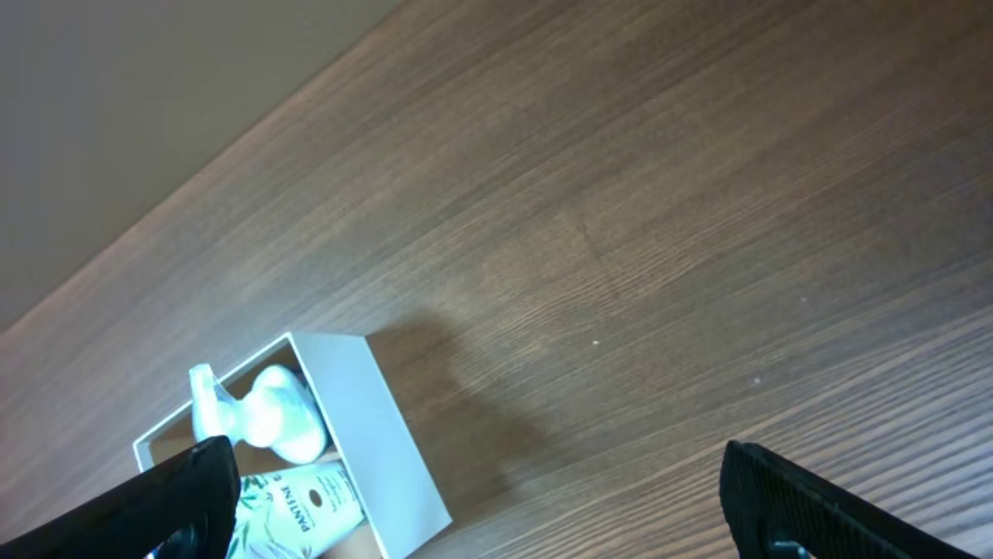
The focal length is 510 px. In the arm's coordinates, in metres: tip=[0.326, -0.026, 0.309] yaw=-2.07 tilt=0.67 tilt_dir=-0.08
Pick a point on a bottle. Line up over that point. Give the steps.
Bottle: at (270, 420)
Where the gripper would land: (619, 389)
Error right in the image ≈ -0.230 m
Error up in the image ≈ -0.021 m
Image right, in the arm's axes = (cos(yaw), sin(yaw)) = (cos(-2.07), sin(-2.07)) = (-0.479, -0.878)
Image up, in the arm's axes = (-sin(yaw), cos(yaw)) = (0.878, -0.479)
Move = error right × image right + error up × image up = -0.230 × (-0.479, -0.878) + (-0.021) × (0.878, -0.479) = (0.092, 0.212) m
New position = tip + move = (0.326, -0.026) + (0.092, 0.212) = (0.418, 0.186) m
Distance to move = √(0.092² + 0.212²) = 0.231 m
Lined up before the move (within 0.02 m)? 0.231 ≥ 0.02, so no
